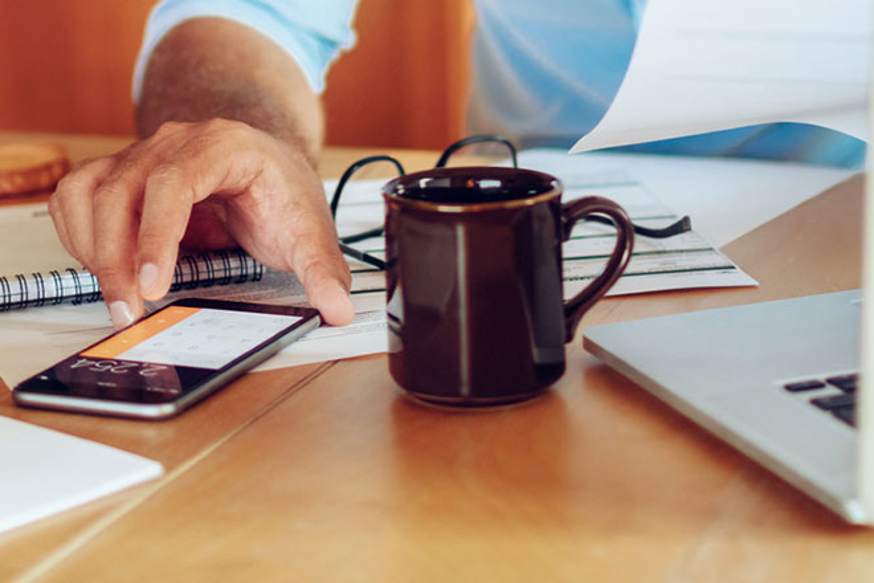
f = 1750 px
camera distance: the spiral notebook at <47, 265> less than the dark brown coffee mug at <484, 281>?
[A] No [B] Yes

A

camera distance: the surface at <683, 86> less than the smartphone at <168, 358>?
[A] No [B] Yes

A

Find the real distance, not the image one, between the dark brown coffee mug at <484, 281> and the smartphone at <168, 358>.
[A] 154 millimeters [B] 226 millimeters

A

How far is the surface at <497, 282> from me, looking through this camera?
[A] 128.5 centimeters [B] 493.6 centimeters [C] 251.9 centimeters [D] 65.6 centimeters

D

